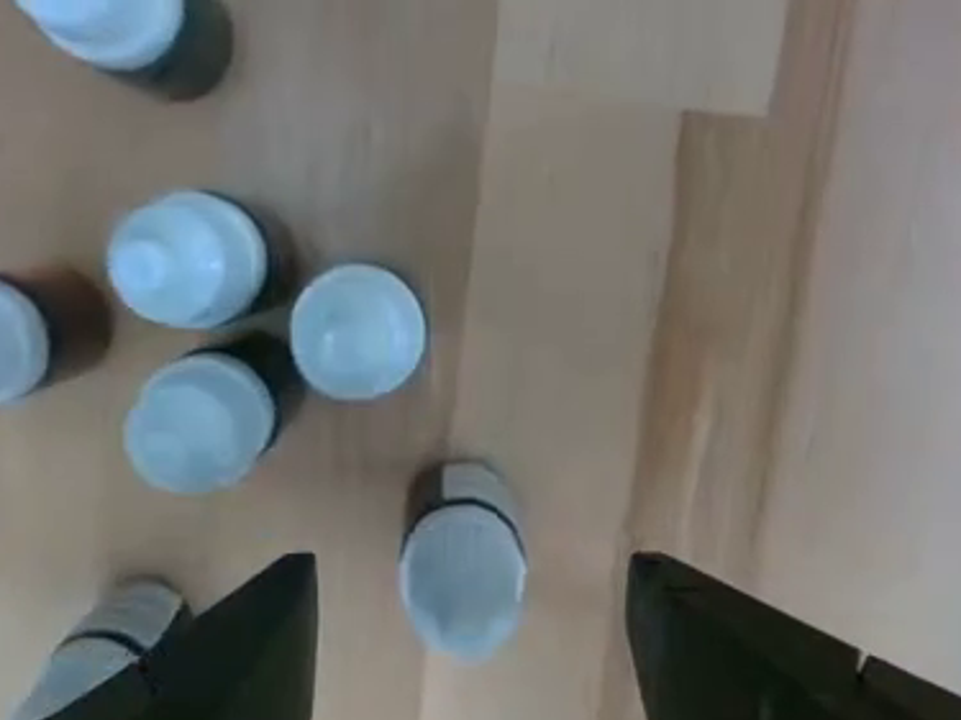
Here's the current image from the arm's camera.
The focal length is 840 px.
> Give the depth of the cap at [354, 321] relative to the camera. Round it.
Looks like 10 cm.
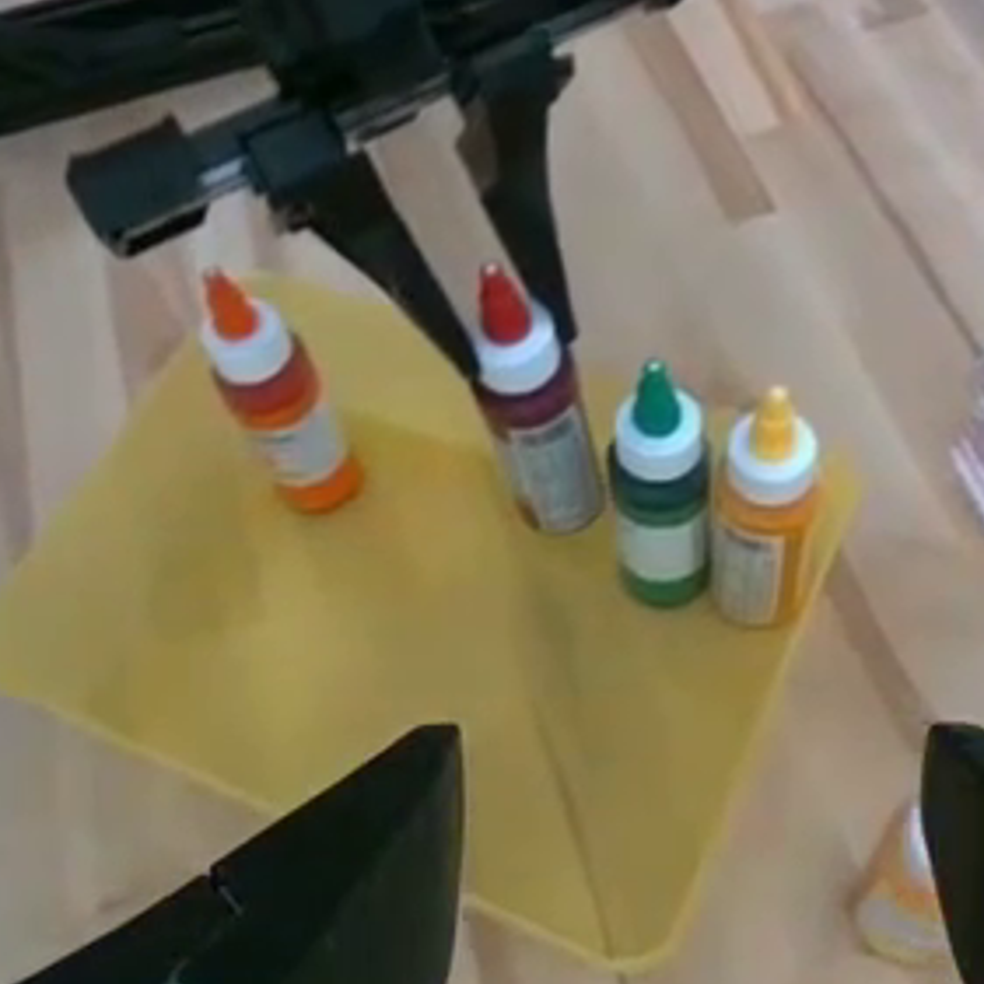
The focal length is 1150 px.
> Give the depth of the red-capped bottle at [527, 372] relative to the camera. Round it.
Looks like 34 cm.
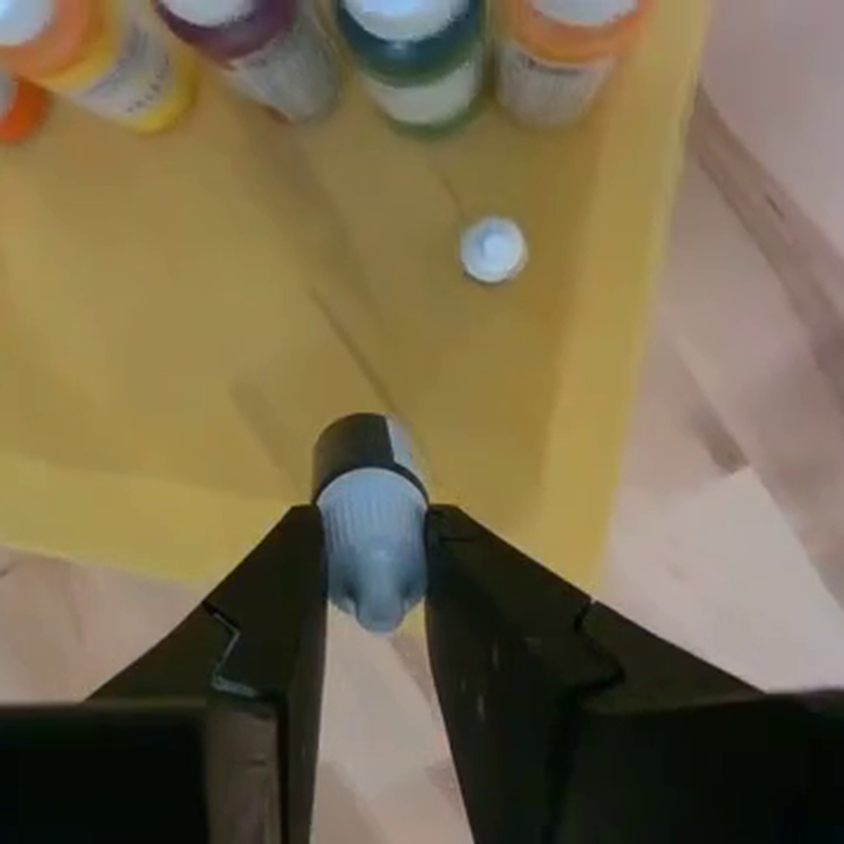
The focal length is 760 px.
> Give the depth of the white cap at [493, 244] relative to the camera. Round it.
Looks like 20 cm.
